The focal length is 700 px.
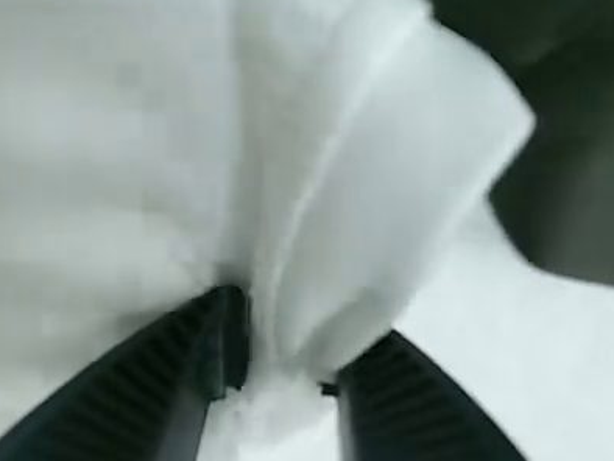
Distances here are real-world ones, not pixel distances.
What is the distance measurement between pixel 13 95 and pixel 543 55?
0.263ft

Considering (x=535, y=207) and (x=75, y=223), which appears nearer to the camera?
(x=535, y=207)

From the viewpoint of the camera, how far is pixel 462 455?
0.300 feet

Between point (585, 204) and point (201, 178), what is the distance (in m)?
0.060

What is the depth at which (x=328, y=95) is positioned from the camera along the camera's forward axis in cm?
10.6

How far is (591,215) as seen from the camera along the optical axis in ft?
0.289

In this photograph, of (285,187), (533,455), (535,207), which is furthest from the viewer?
(533,455)

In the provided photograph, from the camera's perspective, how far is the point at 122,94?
11.1 cm

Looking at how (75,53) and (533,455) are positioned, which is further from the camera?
(533,455)

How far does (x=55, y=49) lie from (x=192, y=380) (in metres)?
0.056

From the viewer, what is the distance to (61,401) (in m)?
0.099

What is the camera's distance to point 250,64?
0.109m

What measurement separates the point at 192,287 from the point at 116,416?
0.110 feet

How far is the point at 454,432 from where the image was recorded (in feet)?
0.314

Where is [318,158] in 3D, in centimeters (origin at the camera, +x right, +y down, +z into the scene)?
(0.2, -1.1, 10.8)

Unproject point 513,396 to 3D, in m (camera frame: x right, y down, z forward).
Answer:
(0.039, 0.031, 0.136)

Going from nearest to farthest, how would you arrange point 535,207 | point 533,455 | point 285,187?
1. point 535,207
2. point 285,187
3. point 533,455

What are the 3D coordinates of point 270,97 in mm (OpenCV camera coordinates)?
(-6, -21, 111)

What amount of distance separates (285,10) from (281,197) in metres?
0.029

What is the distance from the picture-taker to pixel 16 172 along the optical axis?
0.385 feet

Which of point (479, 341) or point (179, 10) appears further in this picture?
point (479, 341)

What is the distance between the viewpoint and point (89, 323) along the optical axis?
130 mm

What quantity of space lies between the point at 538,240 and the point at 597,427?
6.7 cm
